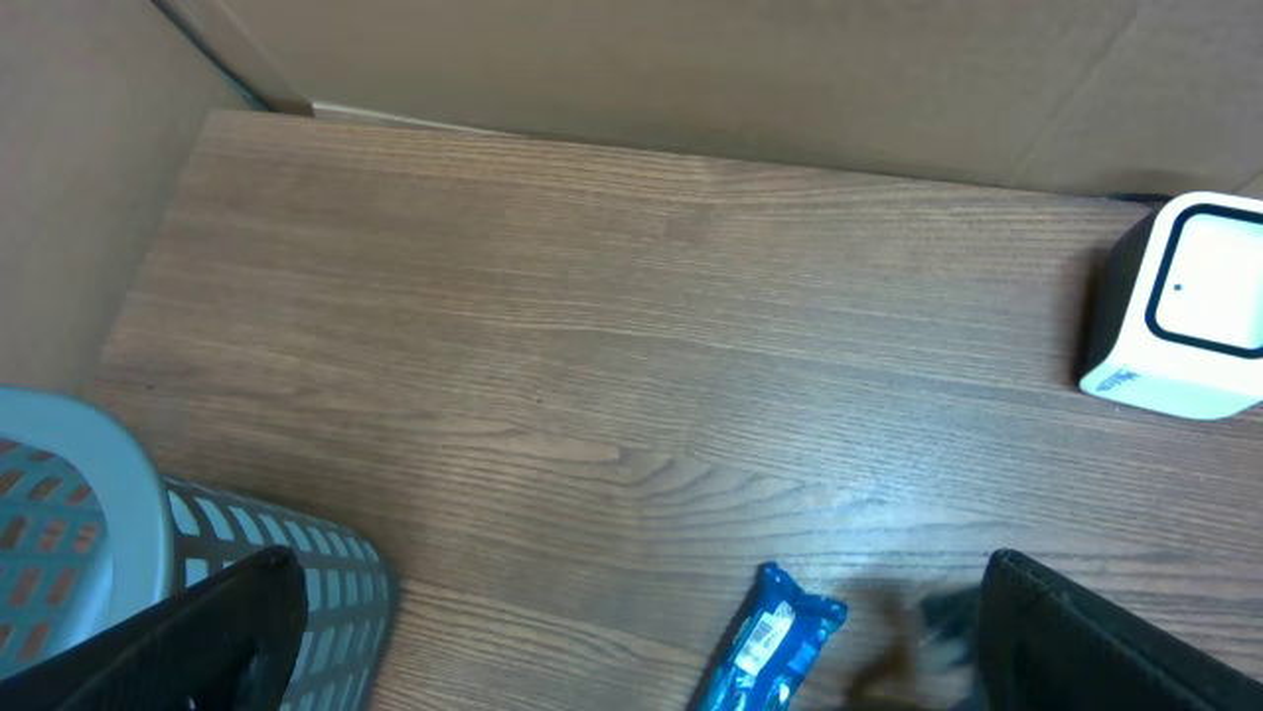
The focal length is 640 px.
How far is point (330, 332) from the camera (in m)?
0.54
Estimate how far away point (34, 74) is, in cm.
51.0
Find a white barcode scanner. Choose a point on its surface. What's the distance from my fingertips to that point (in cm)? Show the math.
Where the fingertips would meet: pixel (627, 585), depth ≈ 9.5 cm
White barcode scanner: pixel (1173, 358), depth ≈ 38.8 cm
Forward = object depth − fingertip depth = 38.8 − 9.5 = 29.3 cm
Right of the fingertips ≈ 33.1 cm
Down from the fingertips ≈ -3.4 cm
Total distance = √(forward² + right² + down²) = √(29.3² + 33.1² + (-3.4)²) = 44.3 cm
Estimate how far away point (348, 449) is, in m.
0.51
